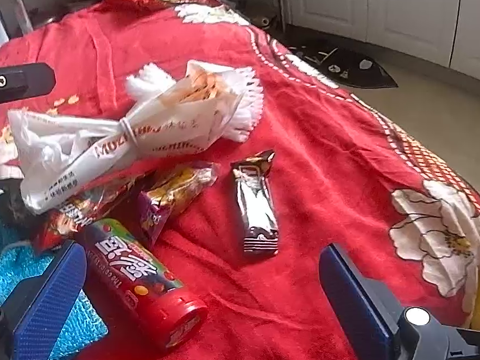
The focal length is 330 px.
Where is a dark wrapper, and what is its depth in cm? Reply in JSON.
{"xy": [256, 207], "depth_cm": 20.9}
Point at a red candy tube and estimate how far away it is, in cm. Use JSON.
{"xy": [146, 286], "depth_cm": 16.2}
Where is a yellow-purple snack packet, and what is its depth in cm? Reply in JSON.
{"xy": [173, 196], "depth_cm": 20.7}
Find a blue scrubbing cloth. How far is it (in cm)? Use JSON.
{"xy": [8, 269], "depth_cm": 17.7}
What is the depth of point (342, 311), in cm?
9.0
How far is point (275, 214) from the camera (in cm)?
20.8
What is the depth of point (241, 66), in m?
0.36
